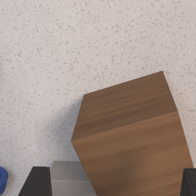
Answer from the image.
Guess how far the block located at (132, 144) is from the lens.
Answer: 0.164 m.
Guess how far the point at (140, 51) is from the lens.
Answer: 0.205 m.
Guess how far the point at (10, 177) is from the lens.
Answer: 0.266 m.
